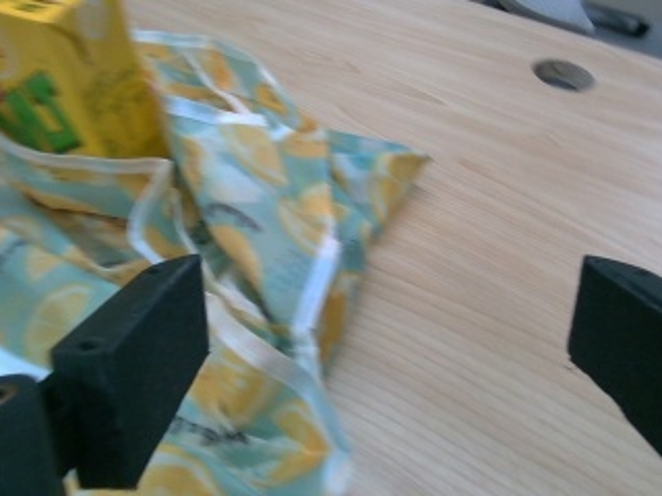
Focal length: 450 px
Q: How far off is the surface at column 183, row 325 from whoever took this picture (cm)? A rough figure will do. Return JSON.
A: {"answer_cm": 9}
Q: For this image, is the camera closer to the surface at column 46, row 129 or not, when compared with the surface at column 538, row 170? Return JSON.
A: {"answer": true}
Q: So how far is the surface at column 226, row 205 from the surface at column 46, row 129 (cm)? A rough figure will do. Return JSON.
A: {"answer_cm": 8}
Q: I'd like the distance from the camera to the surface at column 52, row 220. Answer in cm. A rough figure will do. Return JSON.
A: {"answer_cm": 23}
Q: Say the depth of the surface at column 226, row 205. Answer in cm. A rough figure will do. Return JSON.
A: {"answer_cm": 20}
